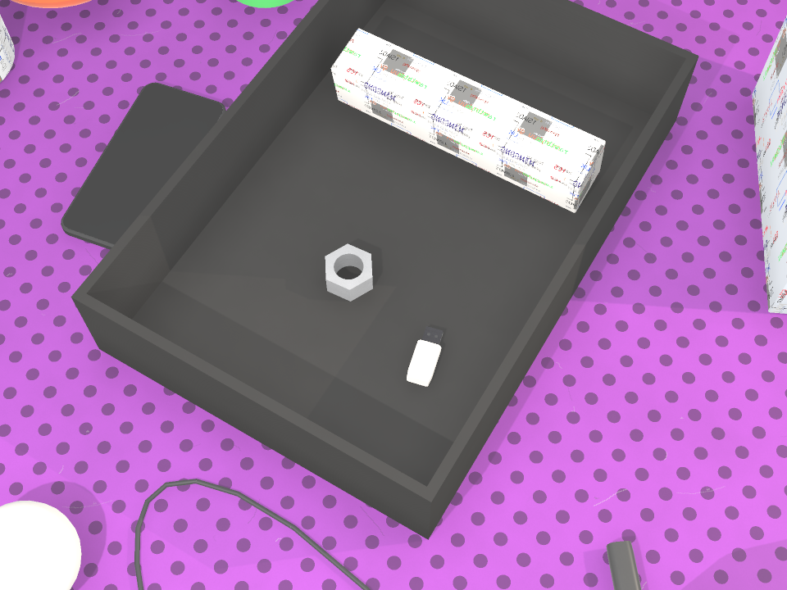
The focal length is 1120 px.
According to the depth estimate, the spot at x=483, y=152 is 806 millimeters from the camera.
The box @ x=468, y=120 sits 796 millimeters from the camera.
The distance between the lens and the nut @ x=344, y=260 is 783 millimeters.
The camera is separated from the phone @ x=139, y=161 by 828 millimeters.
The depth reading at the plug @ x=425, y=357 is 747 millimeters.
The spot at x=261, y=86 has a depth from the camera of 783 millimeters.
